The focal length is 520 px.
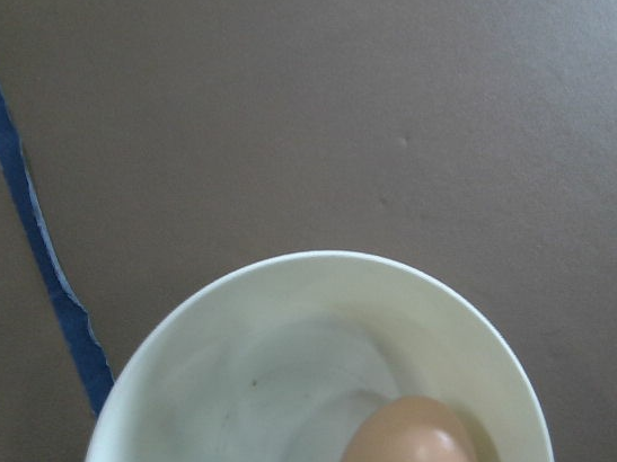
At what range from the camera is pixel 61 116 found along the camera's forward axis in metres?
0.208

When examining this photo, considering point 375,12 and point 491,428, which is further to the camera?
point 375,12

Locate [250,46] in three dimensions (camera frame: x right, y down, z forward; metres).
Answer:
(-0.024, -0.078, 0.222)

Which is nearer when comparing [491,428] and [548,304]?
[491,428]

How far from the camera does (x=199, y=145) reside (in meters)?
0.208

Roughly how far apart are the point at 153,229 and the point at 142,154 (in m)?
0.031

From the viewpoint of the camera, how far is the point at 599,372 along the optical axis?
0.638 ft

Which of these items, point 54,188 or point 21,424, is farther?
point 54,188

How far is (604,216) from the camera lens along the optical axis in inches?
8.36

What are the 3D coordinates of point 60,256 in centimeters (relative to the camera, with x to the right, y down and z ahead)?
(-8.9, 0.9, 19.3)

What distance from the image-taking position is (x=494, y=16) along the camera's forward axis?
9.30 inches

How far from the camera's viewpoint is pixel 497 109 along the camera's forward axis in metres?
0.223

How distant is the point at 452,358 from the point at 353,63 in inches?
5.05

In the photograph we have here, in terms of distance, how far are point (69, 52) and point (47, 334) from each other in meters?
0.112

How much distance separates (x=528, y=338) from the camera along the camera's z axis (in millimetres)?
196

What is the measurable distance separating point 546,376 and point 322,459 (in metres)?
0.088

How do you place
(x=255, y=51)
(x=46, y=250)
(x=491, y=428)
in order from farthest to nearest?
(x=255, y=51) > (x=46, y=250) > (x=491, y=428)

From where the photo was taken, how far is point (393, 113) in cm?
21.9

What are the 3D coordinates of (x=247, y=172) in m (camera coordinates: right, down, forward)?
(-0.024, -0.023, 0.207)

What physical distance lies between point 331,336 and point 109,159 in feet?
0.353

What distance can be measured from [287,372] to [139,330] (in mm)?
54

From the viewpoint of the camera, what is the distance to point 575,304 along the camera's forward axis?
0.201 meters

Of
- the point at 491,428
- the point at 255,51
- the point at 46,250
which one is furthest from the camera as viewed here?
the point at 255,51
